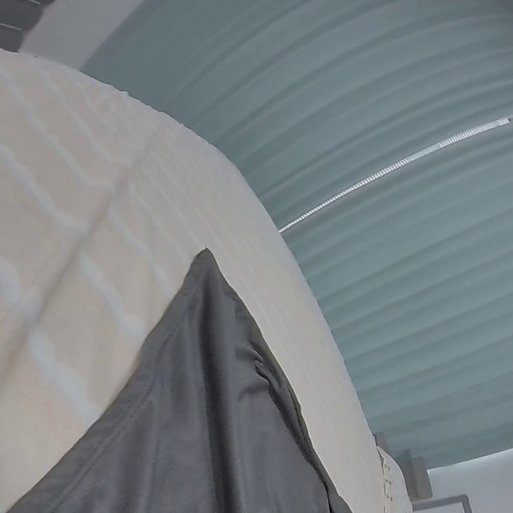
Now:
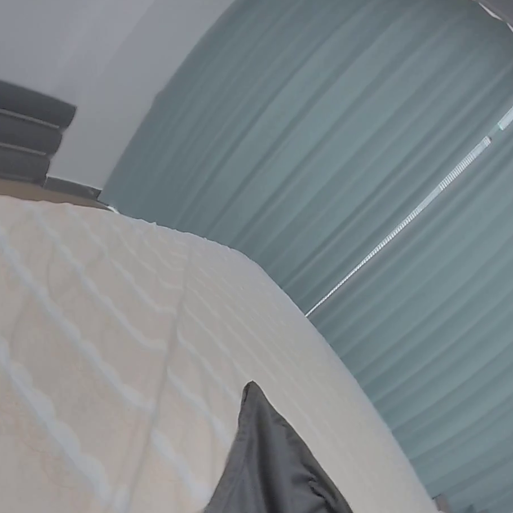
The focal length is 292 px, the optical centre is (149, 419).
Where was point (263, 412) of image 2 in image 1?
[213, 280]
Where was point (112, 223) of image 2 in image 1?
[76, 80]
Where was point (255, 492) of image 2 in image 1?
[194, 345]
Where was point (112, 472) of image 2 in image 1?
[26, 278]
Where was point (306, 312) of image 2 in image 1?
[277, 226]
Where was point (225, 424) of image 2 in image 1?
[169, 275]
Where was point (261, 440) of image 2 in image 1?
[207, 304]
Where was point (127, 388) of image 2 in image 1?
[60, 210]
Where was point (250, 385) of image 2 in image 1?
[203, 252]
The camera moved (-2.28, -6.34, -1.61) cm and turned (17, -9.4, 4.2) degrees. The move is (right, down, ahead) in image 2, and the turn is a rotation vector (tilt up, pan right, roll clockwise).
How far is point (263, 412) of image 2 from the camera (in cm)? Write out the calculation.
Same point in image 1: (213, 280)
Lens distortion: too large to triangulate
Estimated depth ≈ 33.6 cm
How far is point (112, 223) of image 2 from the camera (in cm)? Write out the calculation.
Same point in image 1: (76, 80)
Lens distortion: too large to triangulate
Estimated depth ≈ 43.6 cm
